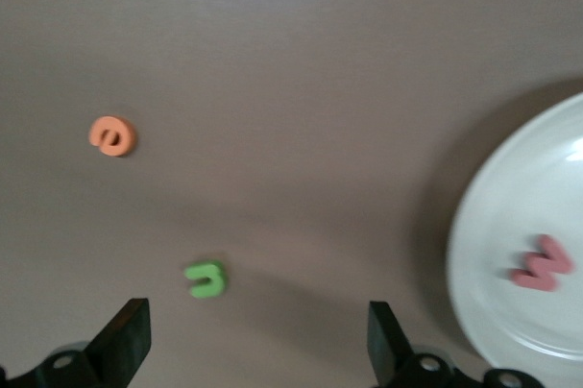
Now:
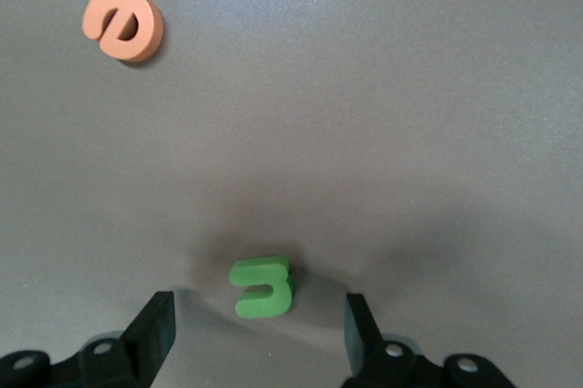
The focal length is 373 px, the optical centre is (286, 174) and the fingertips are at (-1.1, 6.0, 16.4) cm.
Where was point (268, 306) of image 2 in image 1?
[211, 290]
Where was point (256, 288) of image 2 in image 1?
[202, 280]
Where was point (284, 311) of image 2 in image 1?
[221, 292]
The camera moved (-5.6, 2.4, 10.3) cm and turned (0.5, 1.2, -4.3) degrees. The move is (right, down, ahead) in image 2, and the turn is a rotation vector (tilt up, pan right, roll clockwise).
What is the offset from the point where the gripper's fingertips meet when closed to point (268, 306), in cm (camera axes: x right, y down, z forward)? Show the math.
In image 1: (211, 290)
Lens distortion: small
With the camera's turn undone = (211, 290) rotated by (-0.5, -1.2, 4.3) degrees = (194, 288)
Shift in x = 194 - 268 = -74 px
Pixels from centre = 194 - 286 = -92 px
Depth = (focal length * move right - pixels from centre * move ahead) / shift = (373 * (-5.6) - (-92) * 10.3) / (-74) = (-2088.8 - (-947.6)) / (-74) = -1141.2 / (-74) = 15.4 cm
Right of the camera = (x - centre x) * depth / focal length = (268 - 286) * 15.4 / 373 = -0.7 cm
Down from the camera = (y - centre y) * depth / focal length = (306 - 174) * 15.4 / 373 = 5.4 cm
From the fingertips = (right, down, depth) - fingertips = (-0.7, 5.4, 15.4) - (-1.1, 6.0, 16.4) = (0.4, -0.6, -1.0) cm
Between the fingers? yes
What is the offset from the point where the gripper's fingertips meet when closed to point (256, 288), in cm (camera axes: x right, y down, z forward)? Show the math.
In image 1: (202, 280)
Lens distortion: small
With the camera's turn undone = (202, 280) rotated by (-0.5, -1.2, 4.3) degrees = (186, 277)
Shift in x = 186 - 256 = -70 px
Pixels from centre = 186 - 286 = -100 px
Depth = (focal length * move right - pixels from centre * move ahead) / shift = (373 * (-5.6) - (-100) * 10.3) / (-70) = (-2088.8 - (-1030)) / (-70) = -1058.8 / (-70) = 15.1 cm
Right of the camera = (x - centre x) * depth / focal length = (256 - 286) * 15.1 / 373 = -1.2 cm
Down from the camera = (y - centre y) * depth / focal length = (288 - 174) * 15.1 / 373 = 4.6 cm
From the fingertips = (right, down, depth) - fingertips = (-1.2, 4.6, 15.1) - (-1.1, 6.0, 16.4) = (-0.1, -1.4, -1.3) cm
Between the fingers? maybe
